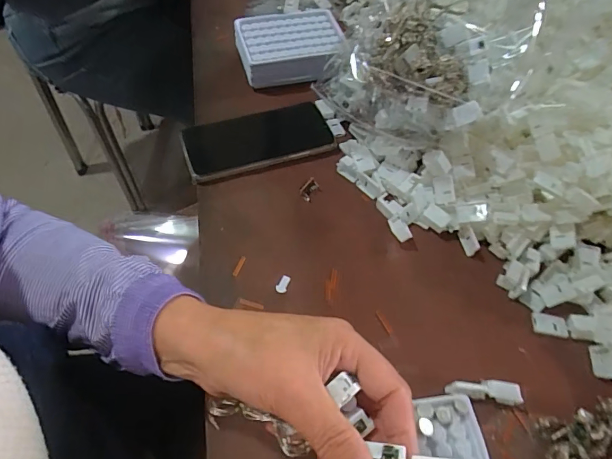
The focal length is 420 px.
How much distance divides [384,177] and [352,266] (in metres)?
0.11

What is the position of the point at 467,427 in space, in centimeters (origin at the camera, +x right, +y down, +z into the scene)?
(12.1, 14.9, 31.6)

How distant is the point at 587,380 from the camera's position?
356 millimetres

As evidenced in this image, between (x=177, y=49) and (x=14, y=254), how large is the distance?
686mm

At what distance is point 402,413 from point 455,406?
0.377 ft

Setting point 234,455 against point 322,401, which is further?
point 234,455

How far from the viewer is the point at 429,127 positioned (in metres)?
0.42

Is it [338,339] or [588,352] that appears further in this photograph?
[588,352]

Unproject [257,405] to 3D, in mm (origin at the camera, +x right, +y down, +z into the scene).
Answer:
(-27, 97, 228)

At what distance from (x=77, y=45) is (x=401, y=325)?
813 millimetres

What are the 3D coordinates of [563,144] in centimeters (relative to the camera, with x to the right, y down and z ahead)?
(24.9, -8.2, 40.7)

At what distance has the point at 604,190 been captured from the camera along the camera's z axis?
0.37m

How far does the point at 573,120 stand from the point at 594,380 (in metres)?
0.24

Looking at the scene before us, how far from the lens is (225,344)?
0.23m

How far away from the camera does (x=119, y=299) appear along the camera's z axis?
26.6 cm

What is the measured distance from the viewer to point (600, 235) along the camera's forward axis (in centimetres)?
39.3

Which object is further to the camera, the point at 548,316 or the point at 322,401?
the point at 548,316

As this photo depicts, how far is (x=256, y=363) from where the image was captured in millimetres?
226

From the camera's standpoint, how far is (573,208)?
383mm

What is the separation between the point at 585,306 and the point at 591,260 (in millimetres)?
47

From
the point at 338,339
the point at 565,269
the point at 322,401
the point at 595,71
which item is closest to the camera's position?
the point at 322,401

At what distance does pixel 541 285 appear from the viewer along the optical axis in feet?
1.29

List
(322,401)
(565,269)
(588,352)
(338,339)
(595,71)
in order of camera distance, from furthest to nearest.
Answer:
(595,71) → (565,269) → (588,352) → (338,339) → (322,401)
